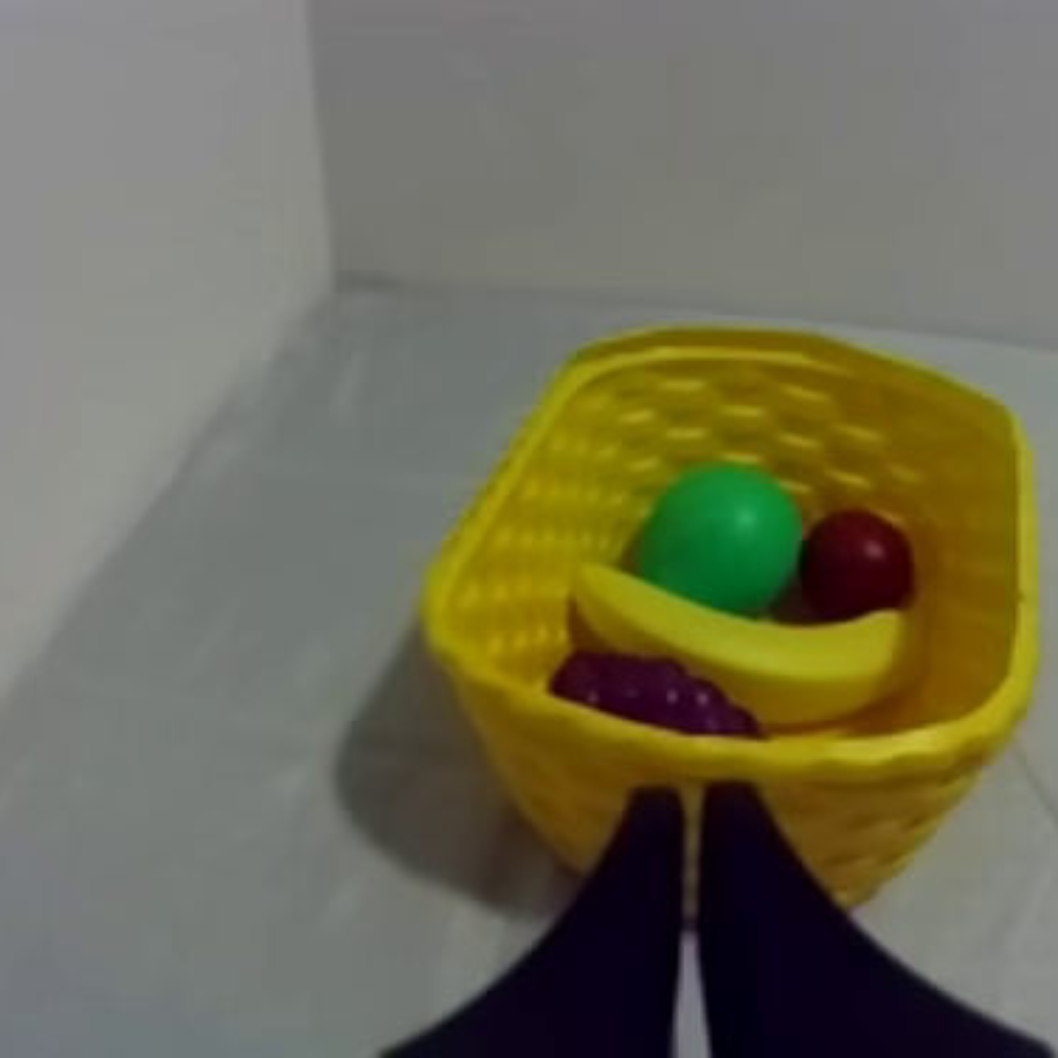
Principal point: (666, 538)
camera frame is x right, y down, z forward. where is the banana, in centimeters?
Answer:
(5.1, 5.0, 41.1)
